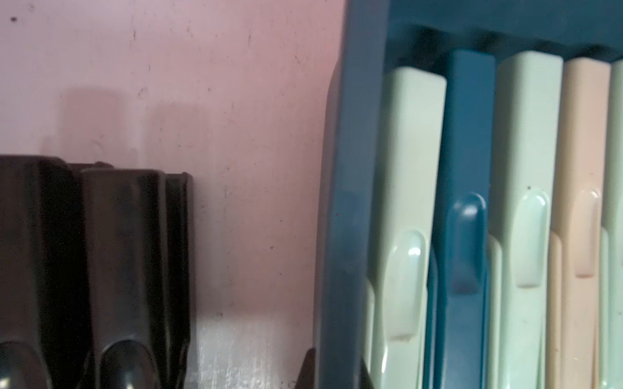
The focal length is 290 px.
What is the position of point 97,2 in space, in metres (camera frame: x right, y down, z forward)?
(-0.080, -0.067, 0.115)

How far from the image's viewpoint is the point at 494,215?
11.4 centimetres

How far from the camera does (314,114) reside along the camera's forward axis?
0.431ft

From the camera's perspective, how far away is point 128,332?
0.09 meters

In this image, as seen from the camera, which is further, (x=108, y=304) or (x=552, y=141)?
(x=552, y=141)

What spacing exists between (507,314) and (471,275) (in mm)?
24

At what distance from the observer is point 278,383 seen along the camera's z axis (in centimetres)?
13.0

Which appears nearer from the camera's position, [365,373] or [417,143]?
[365,373]

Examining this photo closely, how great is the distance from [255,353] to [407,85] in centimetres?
11.9

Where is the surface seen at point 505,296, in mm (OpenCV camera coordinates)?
(78, 38, 112)

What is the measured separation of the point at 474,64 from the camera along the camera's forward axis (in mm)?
108

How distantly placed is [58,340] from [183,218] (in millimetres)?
46

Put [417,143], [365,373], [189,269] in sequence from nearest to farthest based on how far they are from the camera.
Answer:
1. [365,373]
2. [417,143]
3. [189,269]

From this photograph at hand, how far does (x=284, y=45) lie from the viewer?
0.13 metres

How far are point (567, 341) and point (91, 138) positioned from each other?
0.21 metres

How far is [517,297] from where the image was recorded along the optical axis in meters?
0.11

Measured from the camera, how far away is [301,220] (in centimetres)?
13.1

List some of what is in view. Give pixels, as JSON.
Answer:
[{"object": "storage box", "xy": [341, 173]}]
